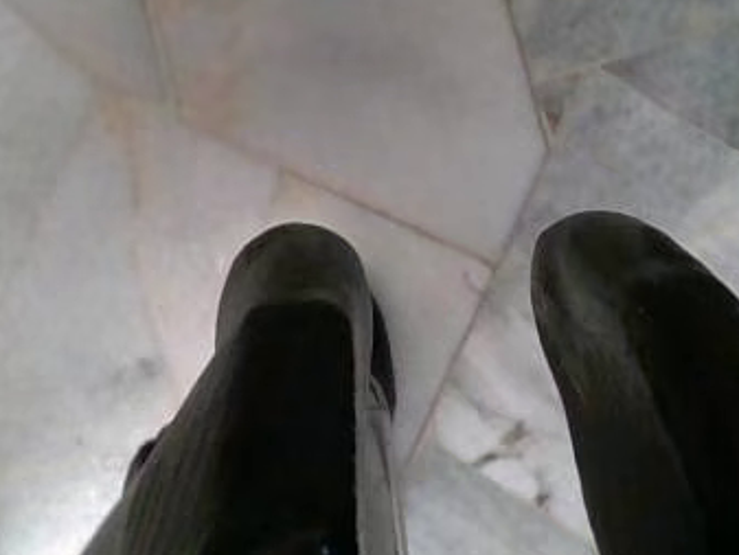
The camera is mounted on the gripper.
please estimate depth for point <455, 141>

Looks like 648 mm.

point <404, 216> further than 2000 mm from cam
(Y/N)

N

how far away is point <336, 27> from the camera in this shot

Somewhere near 645 mm.

